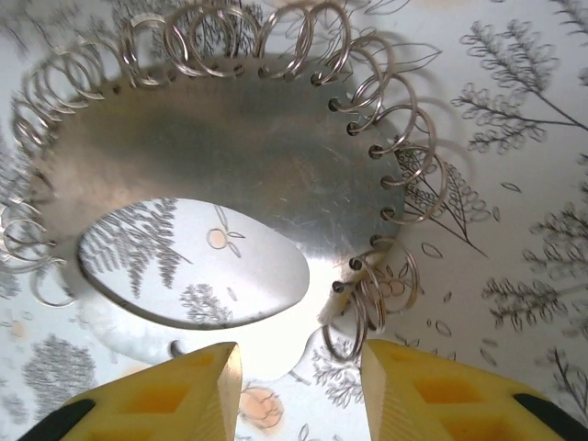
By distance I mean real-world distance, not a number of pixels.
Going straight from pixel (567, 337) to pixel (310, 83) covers 10.3 cm.
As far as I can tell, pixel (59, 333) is 17.8 cm from the camera.
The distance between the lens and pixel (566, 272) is 9.3 cm.
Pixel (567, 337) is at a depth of 9.4 cm.
